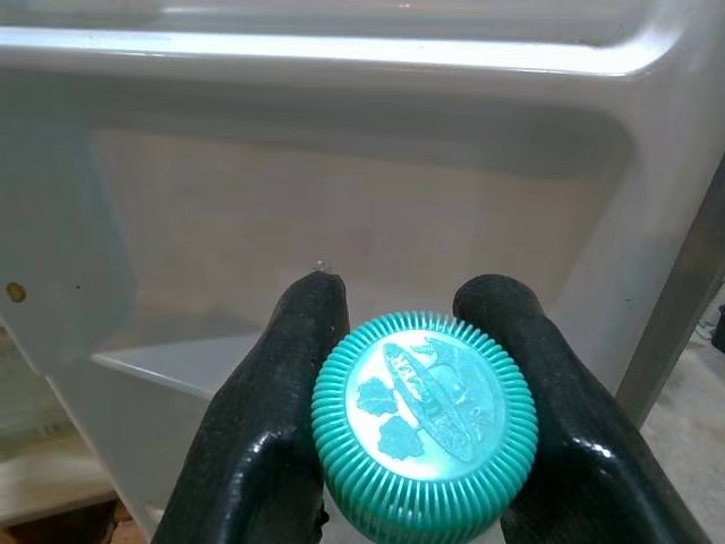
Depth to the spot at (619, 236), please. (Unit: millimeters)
163
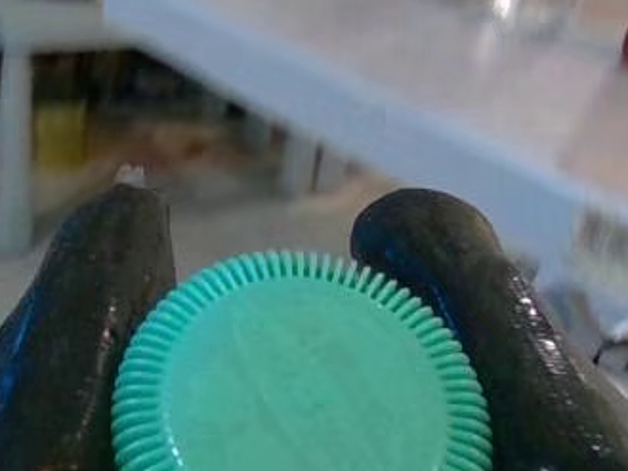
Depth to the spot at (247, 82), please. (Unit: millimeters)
446
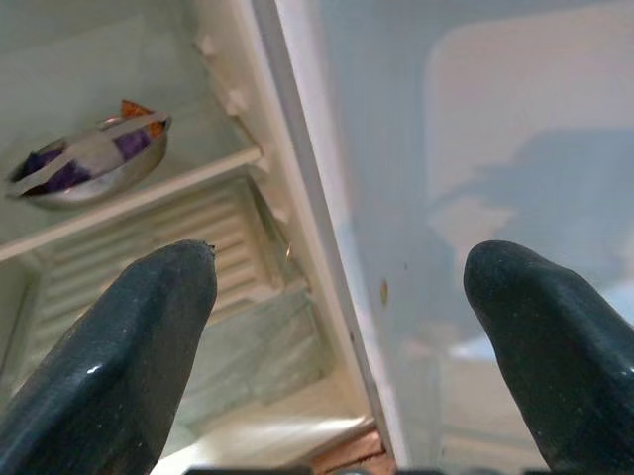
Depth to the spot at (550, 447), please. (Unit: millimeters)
72
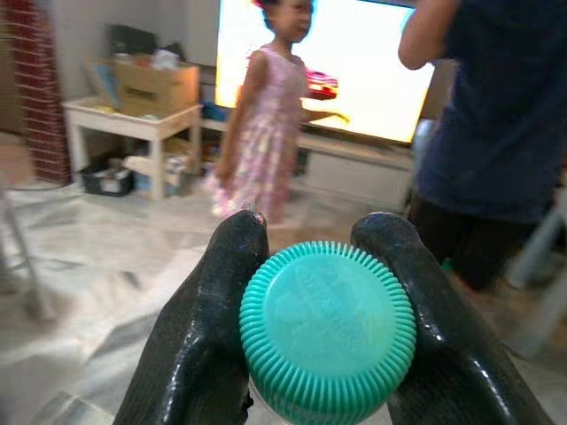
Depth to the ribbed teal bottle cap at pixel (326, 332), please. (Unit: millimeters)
62
